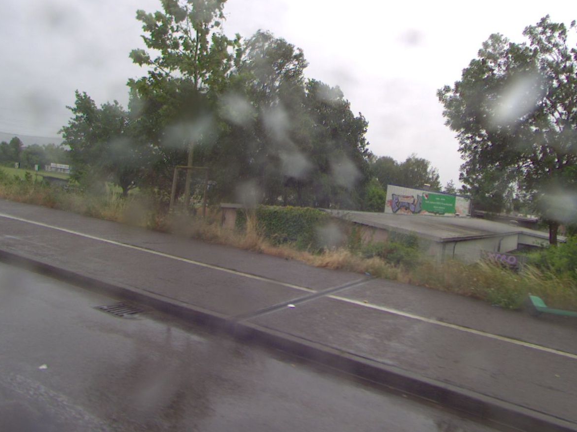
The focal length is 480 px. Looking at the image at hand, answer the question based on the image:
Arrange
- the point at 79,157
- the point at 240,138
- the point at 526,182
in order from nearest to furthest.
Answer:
the point at 526,182
the point at 240,138
the point at 79,157

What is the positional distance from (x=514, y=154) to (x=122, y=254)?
27.0 meters

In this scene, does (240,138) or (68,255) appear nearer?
(68,255)

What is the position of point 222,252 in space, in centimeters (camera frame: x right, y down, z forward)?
(-128, 70, 957)

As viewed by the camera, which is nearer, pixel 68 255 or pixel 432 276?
pixel 68 255

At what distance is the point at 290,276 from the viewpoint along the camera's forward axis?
26.2 ft

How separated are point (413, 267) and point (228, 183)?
33.3m

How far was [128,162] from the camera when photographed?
50.3 metres

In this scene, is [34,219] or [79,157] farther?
[79,157]

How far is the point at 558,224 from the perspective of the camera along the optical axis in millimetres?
29548

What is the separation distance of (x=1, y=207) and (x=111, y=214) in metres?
2.89

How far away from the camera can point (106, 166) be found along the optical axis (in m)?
50.0

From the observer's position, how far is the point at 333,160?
54202 millimetres

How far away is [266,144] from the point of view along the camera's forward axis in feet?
139

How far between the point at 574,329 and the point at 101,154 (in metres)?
51.9

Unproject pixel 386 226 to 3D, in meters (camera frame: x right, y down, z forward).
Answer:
(4.20, 0.40, 20.62)

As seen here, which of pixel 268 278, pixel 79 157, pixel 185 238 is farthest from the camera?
pixel 79 157

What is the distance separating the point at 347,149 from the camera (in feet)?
205

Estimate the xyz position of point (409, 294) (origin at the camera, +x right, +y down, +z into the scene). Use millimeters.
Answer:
(1958, 1204, 7753)

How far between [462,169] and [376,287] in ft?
83.5

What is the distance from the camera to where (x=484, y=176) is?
2834cm

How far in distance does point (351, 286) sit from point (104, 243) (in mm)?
4761

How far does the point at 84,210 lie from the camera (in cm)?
1309
